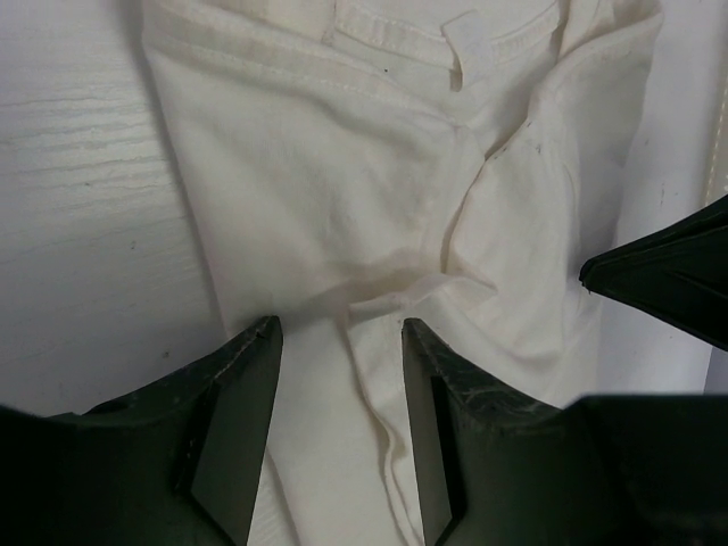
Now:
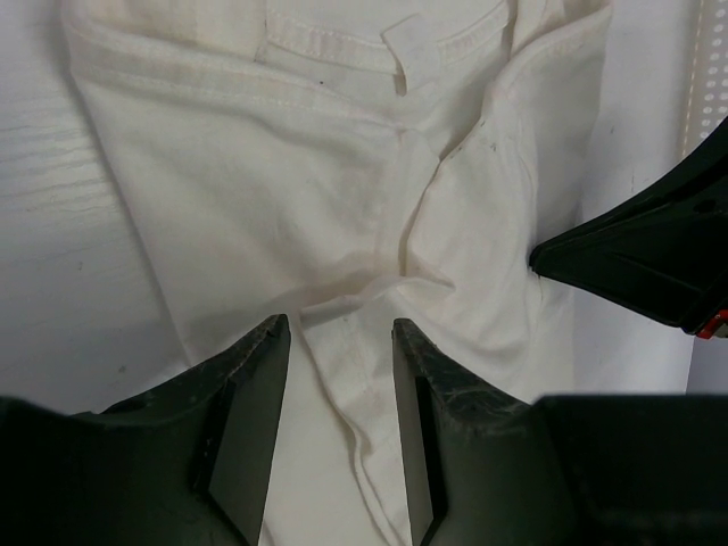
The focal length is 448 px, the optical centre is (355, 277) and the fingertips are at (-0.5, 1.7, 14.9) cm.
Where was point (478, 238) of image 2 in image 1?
[517, 241]
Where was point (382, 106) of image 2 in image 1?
[437, 101]
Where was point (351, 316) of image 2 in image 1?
[395, 314]
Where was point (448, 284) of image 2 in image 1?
[491, 287]
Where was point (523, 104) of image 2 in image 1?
[569, 107]
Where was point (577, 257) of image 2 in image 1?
[633, 274]
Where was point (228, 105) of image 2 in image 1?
[295, 86]
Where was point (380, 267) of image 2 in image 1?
[424, 266]
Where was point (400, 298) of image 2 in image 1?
[446, 298]
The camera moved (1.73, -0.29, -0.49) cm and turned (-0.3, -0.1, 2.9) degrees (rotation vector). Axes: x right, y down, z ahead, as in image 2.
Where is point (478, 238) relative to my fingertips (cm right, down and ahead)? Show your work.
Match in image 1: (517, 241)
Lens distortion: small
Corrected for the turn = (517, 241) rotated by (0.3, 0.1, -2.9) degrees = (516, 230)
Disparity in x = 516 - 478 = 38 px
Pixels from centre = 516 - 355 = 161 px
Depth = (focal length * move right - pixels from centre * move ahead) / disparity = (448 * 1.73 - 161 * (-0.49)) / 38 = (775.04 - (-78.89)) / 38 = 853.93 / 38 = 22.5 cm
Right of the camera = (x - centre x) * depth / focal length = (478 - 355) * 22.5 / 448 = 6.2 cm
Down from the camera = (y - centre y) * depth / focal length = (238 - 277) * 22.5 / 448 = -2.0 cm
Offset = (right, down, depth) - fingertips = (6.2, -2.0, 22.5) - (-0.5, 1.7, 14.9) = (6.7, -3.7, 7.6) cm
Between the fingers? no
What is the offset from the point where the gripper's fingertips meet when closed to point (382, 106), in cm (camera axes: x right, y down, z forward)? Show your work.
Match in image 1: (437, 101)
Lens distortion: small
Corrected for the turn = (437, 101) rotated by (0.3, 0.1, -2.9) degrees = (429, 94)
Disparity in x = 429 - 382 = 47 px
Pixels from centre = 429 - 355 = 74 px
Depth = (focal length * move right - pixels from centre * move ahead) / disparity = (448 * 1.73 - 74 * (-0.49)) / 47 = (775.04 - (-36.26)) / 47 = 811.3 / 47 = 17.3 cm
Right of the camera = (x - centre x) * depth / focal length = (382 - 355) * 17.3 / 448 = 1.0 cm
Down from the camera = (y - centre y) * depth / focal length = (106 - 277) * 17.3 / 448 = -6.6 cm
Offset = (right, down, depth) - fingertips = (1.0, -6.6, 17.3) - (-0.5, 1.7, 14.9) = (1.5, -8.3, 2.4) cm
Between the fingers? no
